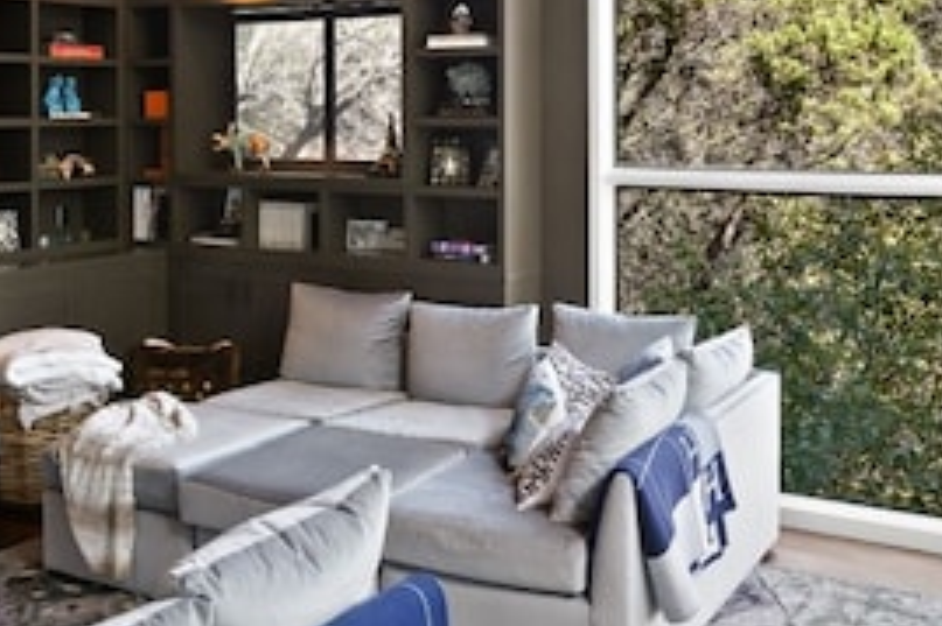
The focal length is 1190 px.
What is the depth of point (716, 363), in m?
3.81
